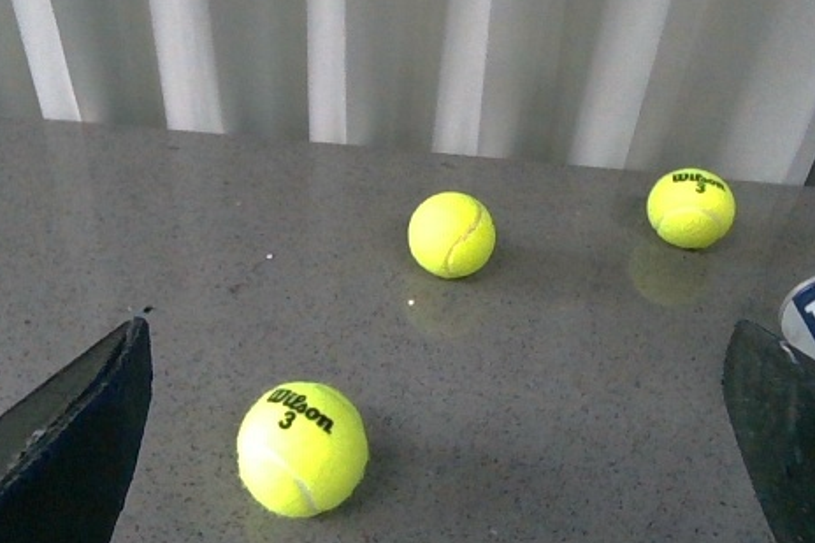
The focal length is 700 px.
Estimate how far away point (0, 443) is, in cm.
7.2
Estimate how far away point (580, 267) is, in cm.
57.4
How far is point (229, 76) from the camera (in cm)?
73.1
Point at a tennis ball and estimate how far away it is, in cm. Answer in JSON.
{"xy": [301, 441], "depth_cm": 34.8}
